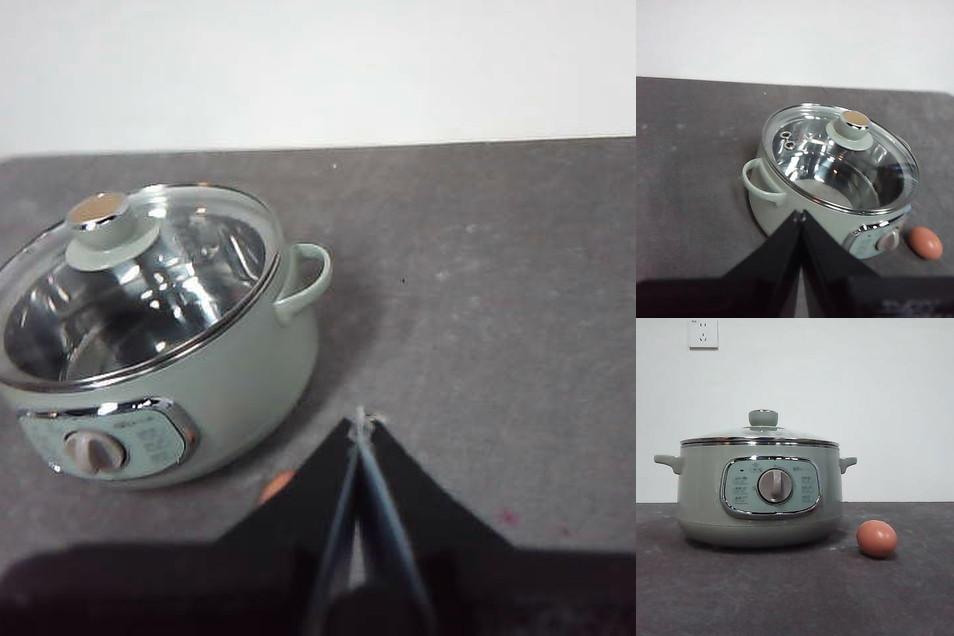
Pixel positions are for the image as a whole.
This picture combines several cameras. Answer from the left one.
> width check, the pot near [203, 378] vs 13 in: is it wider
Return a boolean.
False
